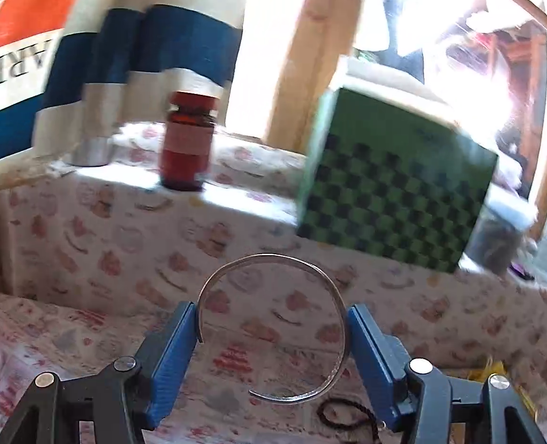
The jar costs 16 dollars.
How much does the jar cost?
16 dollars

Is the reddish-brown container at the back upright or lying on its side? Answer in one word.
Upright

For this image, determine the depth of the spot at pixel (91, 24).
164 millimeters

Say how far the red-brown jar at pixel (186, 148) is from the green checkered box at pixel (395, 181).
198 millimeters

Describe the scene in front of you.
You are facing a surface covered with a pale cloth that has a reddish floral pattern. A jar and a green checkered box-like object stand towards the back against bright light, with a dark cord nearer to you. Your gripper's dark fingers reach in from the bottom, with a thin ring shape visible between them.

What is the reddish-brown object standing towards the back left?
It is a jar or bottle with a lid.

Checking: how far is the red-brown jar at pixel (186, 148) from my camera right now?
276 millimeters

